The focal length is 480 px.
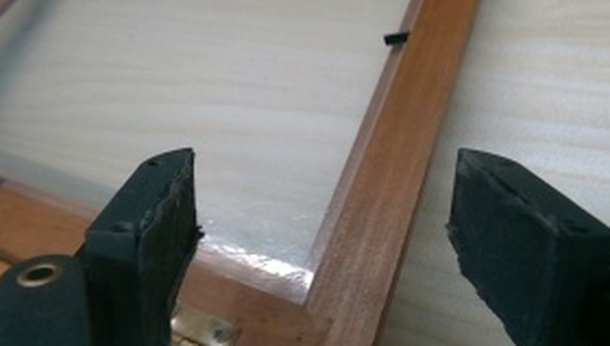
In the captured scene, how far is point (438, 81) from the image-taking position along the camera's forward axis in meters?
0.141

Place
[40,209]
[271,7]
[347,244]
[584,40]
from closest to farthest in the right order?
[347,244], [40,209], [584,40], [271,7]

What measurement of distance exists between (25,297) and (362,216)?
81 mm

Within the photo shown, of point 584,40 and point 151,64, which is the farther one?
point 151,64

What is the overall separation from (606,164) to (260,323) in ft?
0.389

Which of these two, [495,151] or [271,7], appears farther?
[271,7]

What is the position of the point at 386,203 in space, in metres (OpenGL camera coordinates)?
(0.021, -0.008, -0.124)

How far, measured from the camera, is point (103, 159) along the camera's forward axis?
0.211 meters

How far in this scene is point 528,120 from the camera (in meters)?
0.164

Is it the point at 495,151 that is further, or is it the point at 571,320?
the point at 495,151

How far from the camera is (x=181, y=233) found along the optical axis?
8.7 cm

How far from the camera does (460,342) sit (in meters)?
0.145

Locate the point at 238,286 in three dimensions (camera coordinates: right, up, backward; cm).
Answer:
(-1.7, -2.8, -12.0)

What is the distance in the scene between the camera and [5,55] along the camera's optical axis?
0.867 ft

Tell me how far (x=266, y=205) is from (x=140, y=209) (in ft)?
0.352

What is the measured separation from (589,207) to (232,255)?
0.119 meters

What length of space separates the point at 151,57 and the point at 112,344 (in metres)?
0.183

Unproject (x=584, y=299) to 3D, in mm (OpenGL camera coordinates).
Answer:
(39, -18, -69)

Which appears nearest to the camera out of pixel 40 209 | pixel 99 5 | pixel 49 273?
pixel 49 273

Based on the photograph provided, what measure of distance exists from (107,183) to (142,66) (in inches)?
2.43

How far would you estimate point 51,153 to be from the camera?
0.729 ft

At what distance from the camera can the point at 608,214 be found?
0.482 feet

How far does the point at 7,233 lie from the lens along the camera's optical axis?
0.479 feet
